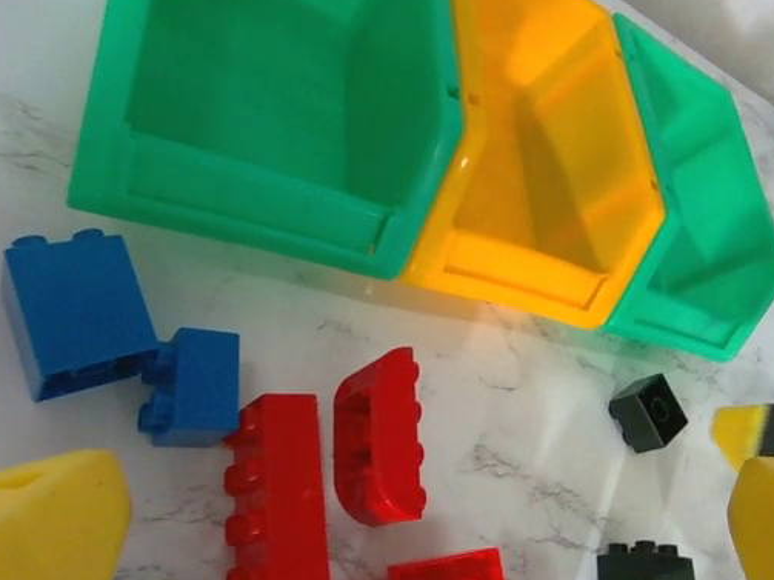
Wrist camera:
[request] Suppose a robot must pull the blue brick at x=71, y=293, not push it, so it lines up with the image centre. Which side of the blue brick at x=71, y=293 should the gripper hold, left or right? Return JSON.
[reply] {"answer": "right"}
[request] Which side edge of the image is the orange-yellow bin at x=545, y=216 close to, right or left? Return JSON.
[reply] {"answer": "right"}
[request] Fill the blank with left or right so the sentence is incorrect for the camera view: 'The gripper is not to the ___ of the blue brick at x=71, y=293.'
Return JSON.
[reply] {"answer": "right"}
